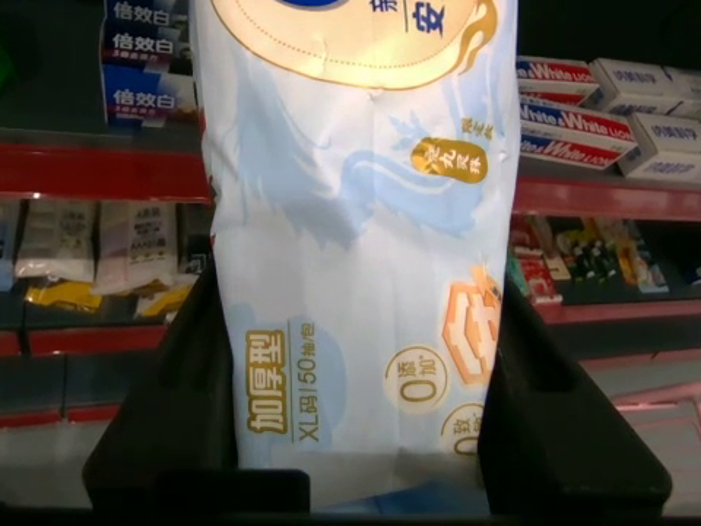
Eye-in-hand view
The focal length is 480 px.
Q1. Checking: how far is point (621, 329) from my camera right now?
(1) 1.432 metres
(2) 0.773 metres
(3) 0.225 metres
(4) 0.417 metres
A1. 1

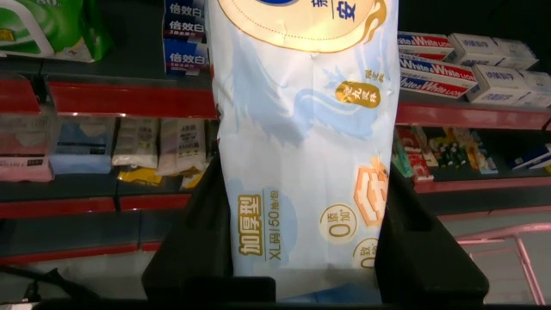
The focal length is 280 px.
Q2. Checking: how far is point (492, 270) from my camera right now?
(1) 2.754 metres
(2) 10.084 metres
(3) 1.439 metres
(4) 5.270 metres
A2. 3

